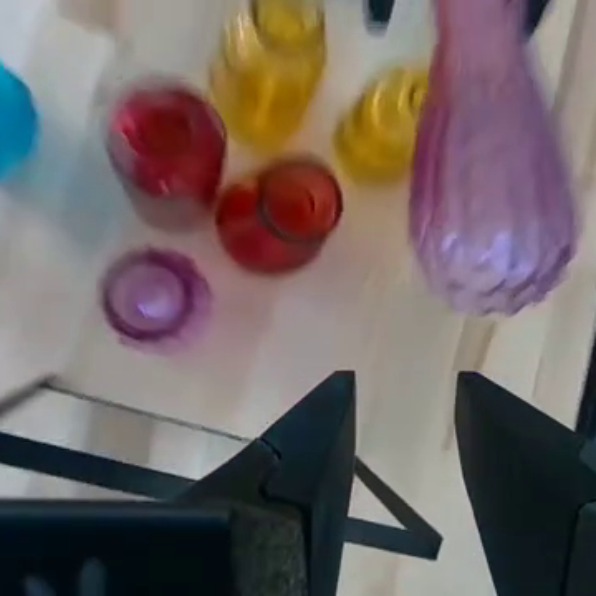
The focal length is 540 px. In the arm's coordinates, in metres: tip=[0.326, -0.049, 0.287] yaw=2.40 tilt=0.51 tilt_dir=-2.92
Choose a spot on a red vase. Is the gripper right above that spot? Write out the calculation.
Red vase: at (282, 206)
Going straight down, the gripper lands at: (264, 355)
Error right in the image ≈ -0.004 m
Error up in the image ≈ 0.076 m
Image right, in the arm's axes = (cos(yaw), sin(yaw)) = (cos(2.40), sin(2.40)) = (-0.737, 0.675)
Image up, in the arm's axes = (-sin(yaw), cos(yaw)) = (-0.675, -0.737)
Move = error right × image right + error up × image up = -0.004 × (-0.737, 0.675) + 0.076 × (-0.675, -0.737) = (-0.048, -0.059) m
Target = tip + move = (0.326, -0.049) + (-0.048, -0.059) = (0.278, -0.108) m
Length of the move = √((-0.048)² + (-0.059)²) = 0.076 m
Lined up (within 0.02 m)? 0.076 ≥ 0.02, so no
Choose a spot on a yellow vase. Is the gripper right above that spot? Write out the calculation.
Yellow vase: at (267, 68)
Going straight down, the gripper lands at: (264, 355)
Error right in the image ≈ -0.012 m
Error up in the image ≈ 0.145 m
Image right, in the arm's axes = (cos(yaw), sin(yaw)) = (cos(2.40), sin(2.40)) = (-0.737, 0.675)
Image up, in the arm's axes = (-sin(yaw), cos(yaw)) = (-0.675, -0.737)
Move = error right × image right + error up × image up = -0.012 × (-0.737, 0.675) + 0.145 × (-0.675, -0.737) = (-0.089, -0.115) m
Target = tip + move = (0.326, -0.049) + (-0.089, -0.115) = (0.237, -0.164) m
Length of the move = √((-0.089)² + (-0.115)²) = 0.145 m
Lined up (within 0.02 m)? 0.145 ≥ 0.02, so no
